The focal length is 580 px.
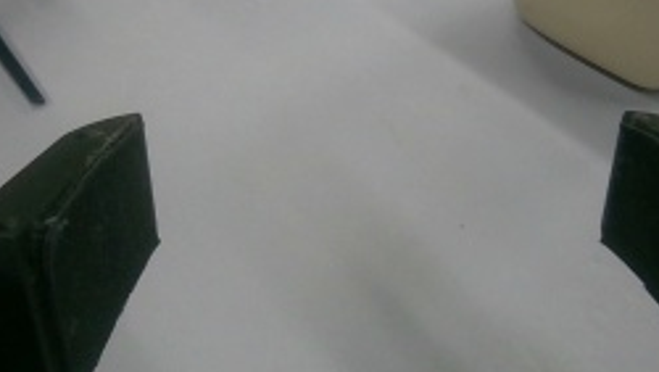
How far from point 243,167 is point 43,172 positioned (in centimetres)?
12.8

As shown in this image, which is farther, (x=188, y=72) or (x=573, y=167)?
(x=188, y=72)

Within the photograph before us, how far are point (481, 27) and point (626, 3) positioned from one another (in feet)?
0.206

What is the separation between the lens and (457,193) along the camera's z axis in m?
0.187

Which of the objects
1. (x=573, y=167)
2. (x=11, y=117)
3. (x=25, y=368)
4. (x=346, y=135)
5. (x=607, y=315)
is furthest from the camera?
(x=11, y=117)

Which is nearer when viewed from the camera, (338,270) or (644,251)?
(644,251)

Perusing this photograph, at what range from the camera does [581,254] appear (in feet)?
0.553

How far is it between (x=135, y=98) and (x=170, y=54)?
0.028 m

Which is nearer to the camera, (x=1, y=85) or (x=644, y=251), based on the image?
(x=644, y=251)

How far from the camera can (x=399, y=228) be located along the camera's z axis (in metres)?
0.183

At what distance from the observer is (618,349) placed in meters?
0.152

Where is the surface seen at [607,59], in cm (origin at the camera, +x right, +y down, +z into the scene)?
(9.8, -4.5, 19.8)

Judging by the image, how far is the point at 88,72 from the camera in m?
0.246

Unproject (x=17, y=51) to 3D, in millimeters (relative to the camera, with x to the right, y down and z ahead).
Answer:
(-142, -62, 260)

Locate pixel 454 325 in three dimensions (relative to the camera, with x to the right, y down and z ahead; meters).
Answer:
(0.035, 0.039, 0.162)

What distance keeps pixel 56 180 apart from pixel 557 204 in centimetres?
15.0

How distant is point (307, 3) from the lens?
10.00 inches

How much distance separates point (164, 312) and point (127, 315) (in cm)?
1.2

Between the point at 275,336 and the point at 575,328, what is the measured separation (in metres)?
0.084

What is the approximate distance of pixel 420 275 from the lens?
17.2 cm

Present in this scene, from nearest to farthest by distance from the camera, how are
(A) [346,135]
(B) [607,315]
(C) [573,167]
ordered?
(B) [607,315] < (C) [573,167] < (A) [346,135]

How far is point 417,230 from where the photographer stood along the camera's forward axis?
0.593 ft

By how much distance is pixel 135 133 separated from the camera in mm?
92
